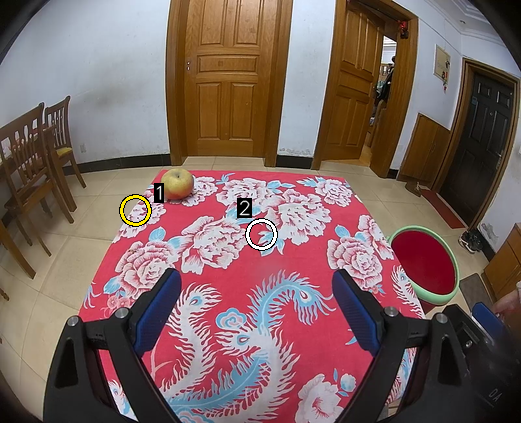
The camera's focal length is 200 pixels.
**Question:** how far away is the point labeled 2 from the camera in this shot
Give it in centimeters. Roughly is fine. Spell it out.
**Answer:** Thirty-six centimetres.

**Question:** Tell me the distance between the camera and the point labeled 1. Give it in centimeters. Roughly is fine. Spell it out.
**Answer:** Thirty-eight centimetres.

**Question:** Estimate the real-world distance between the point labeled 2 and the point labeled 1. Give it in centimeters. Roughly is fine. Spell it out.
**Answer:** Twenty-eight centimetres.

